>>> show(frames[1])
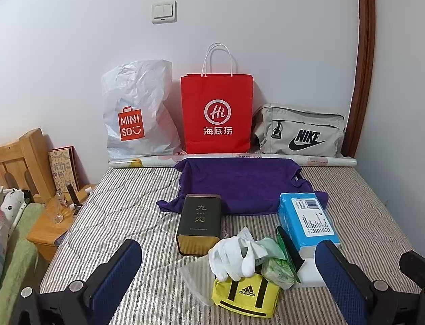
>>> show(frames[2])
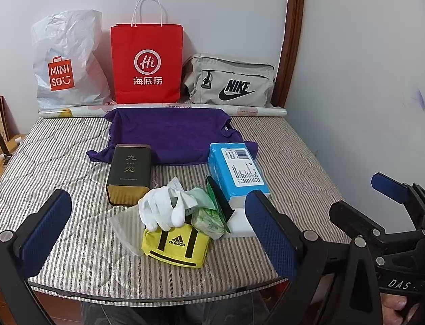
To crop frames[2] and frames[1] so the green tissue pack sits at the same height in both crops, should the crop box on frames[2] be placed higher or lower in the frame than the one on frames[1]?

Higher

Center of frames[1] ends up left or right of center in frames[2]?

Left

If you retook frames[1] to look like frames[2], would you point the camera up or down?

Down

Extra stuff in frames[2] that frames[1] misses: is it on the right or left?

Right

